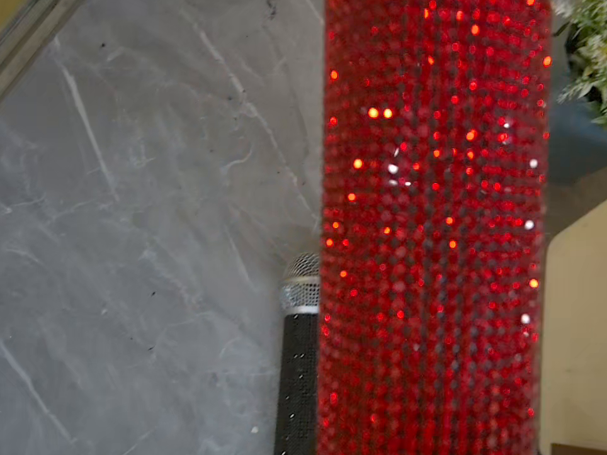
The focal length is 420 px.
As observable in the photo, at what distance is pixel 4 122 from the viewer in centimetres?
41.1

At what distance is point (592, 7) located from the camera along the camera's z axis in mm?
304

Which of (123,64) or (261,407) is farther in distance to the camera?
(123,64)

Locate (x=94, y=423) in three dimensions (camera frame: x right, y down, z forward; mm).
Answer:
(-136, 126, 339)

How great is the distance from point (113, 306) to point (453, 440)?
349 mm

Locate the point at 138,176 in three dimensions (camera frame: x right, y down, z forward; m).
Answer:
(-0.131, -0.041, 0.404)

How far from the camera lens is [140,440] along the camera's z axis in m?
0.336

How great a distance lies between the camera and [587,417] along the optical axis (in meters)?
0.165

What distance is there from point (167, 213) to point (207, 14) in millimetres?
206

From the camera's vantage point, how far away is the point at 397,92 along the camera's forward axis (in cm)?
5.8

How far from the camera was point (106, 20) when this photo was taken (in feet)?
1.487

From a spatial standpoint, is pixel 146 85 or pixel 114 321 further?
pixel 146 85

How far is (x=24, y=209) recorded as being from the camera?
388mm

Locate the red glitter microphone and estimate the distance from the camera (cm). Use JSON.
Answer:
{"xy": [433, 247], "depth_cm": 5.6}

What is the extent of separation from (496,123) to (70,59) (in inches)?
18.03

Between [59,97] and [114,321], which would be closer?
[114,321]

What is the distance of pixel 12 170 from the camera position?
0.398 meters

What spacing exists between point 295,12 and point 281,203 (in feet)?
0.710
